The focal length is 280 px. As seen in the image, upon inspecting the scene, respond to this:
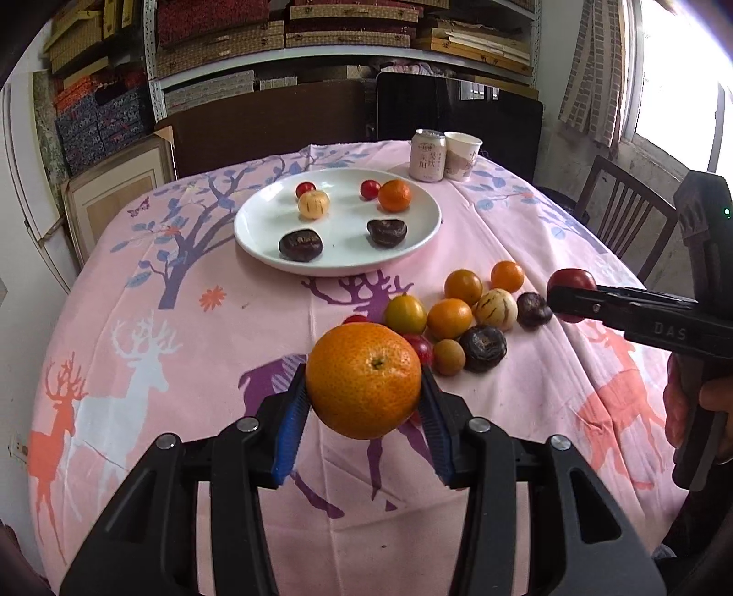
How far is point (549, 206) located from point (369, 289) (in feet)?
1.277

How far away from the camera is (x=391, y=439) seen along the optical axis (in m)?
0.181

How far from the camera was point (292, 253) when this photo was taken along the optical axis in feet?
0.933

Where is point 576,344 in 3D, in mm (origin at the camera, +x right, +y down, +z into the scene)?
(222, 43, 229)

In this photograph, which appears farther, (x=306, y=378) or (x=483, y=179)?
(x=483, y=179)

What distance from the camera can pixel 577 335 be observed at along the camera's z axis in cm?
23.5

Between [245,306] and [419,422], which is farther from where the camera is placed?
[245,306]

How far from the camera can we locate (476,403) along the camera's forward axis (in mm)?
197

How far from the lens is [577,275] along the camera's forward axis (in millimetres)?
155

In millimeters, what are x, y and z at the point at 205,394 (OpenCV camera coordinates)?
(-129, 75, 197)

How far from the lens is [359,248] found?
1.032 ft

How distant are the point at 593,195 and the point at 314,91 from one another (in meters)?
1.417

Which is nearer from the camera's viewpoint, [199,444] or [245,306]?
[199,444]

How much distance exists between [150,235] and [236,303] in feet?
0.869

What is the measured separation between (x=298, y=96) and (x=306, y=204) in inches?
36.03

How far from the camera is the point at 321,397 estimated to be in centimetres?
9.5

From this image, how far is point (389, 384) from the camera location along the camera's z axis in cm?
9.3

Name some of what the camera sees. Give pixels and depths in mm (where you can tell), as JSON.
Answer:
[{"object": "drink can", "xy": [427, 155], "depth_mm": 430}, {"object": "white plate", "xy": [339, 265], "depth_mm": 246}, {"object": "paper cup", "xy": [462, 156], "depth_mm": 438}, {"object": "wooden chair", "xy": [628, 216]}]
